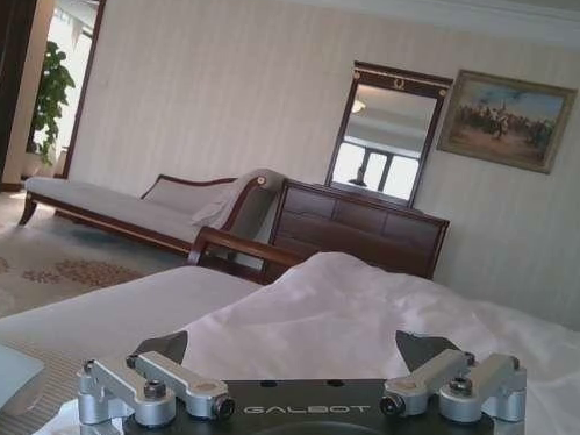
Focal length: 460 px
Point (64,6) is at a depth of 426 centimeters.
Point (570,130) is at a depth of 332 centimeters.
Point (428,285) is at a depth of 142 centimeters.
Point (19,30) is at a depth of 408 centimeters.
